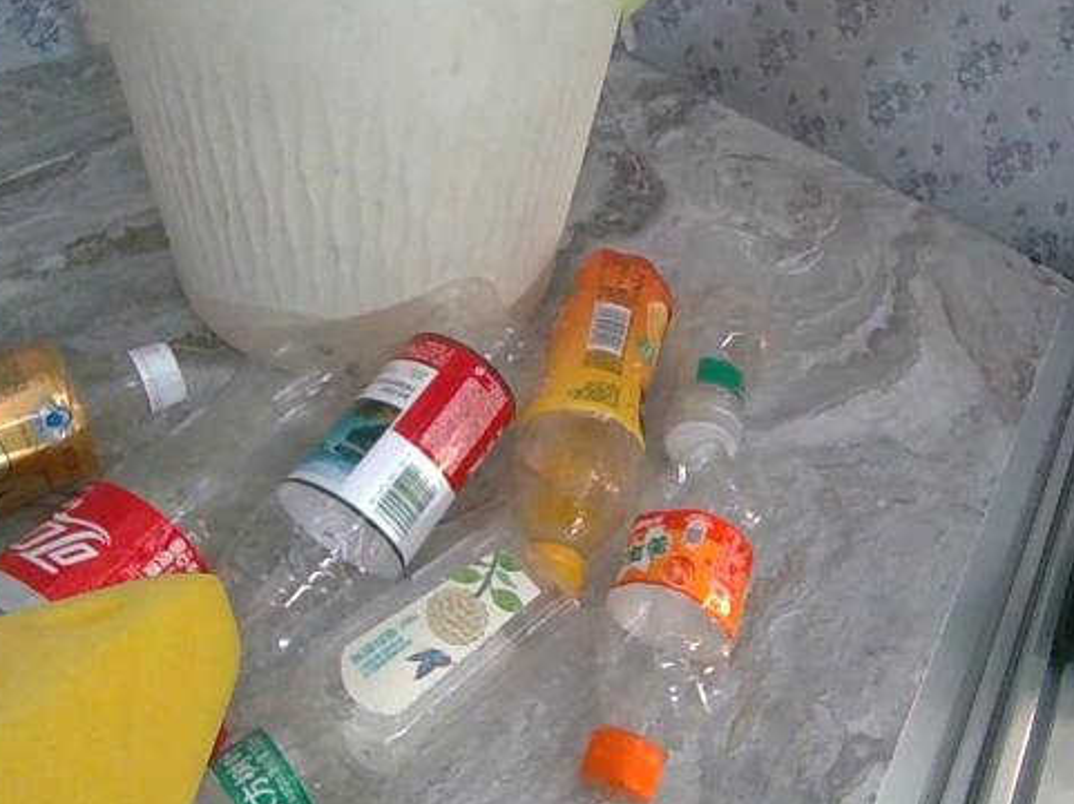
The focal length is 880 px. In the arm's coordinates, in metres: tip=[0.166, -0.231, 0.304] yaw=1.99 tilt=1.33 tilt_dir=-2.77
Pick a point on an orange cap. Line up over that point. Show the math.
Orange cap: at (624, 762)
Going straight down, the gripper lands: below the image
Error right in the image ≈ 0.034 m
Error up in the image ≈ 0.091 m
Image right, in the arm's axes = (cos(yaw), sin(yaw)) = (cos(1.99), sin(1.99)) = (-0.407, 0.913)
Image up, in the arm's axes = (-sin(yaw), cos(yaw)) = (-0.913, -0.407)
Move = error right * image right + error up * image up = 0.034 * (-0.407, 0.913) + 0.091 * (-0.913, -0.407) = (-0.097, -0.006) m
Goal = tip + move = (0.166, -0.231) + (-0.097, -0.006) = (0.069, -0.237) m
Distance to move = sqrt((-0.097)^2 + (-0.006)^2) = 0.097 m
Lined up before the move (within 0.02 m)? 0.097 >= 0.02, so no
